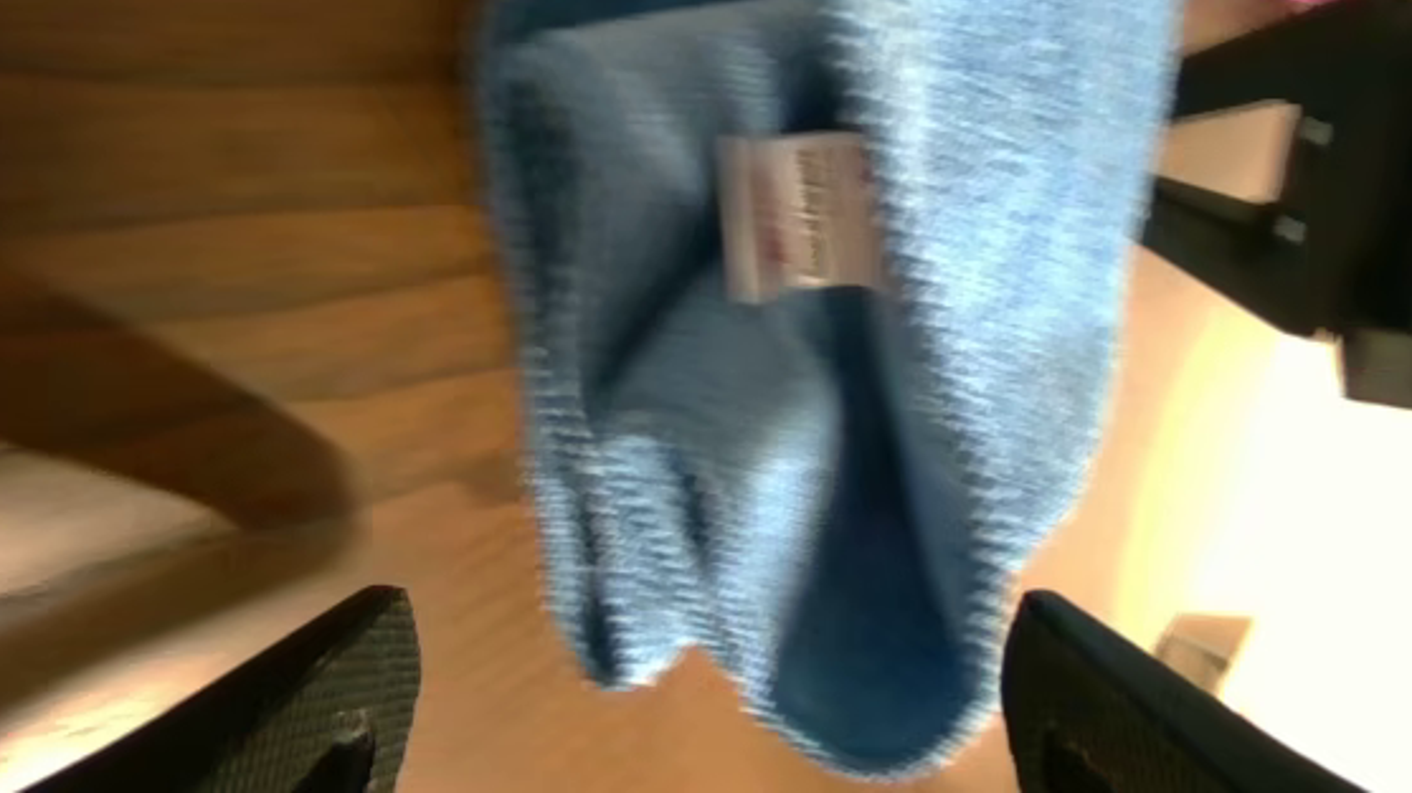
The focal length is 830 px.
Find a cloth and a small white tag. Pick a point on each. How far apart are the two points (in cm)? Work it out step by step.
Cloth: pixel (807, 452), depth ≈ 10.2 cm
Small white tag: pixel (794, 181), depth ≈ 9.8 cm
Offset in the image plane ≈ 3.3 cm
Depth offset = 10.2 − 9.8 = 0.4 cm
Distance = √(offset in the image plane² + depth offset²) = √(3.3² + 0.4²) = 3.3 cm
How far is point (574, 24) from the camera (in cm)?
9.6
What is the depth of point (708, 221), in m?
0.099
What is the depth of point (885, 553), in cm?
11.1
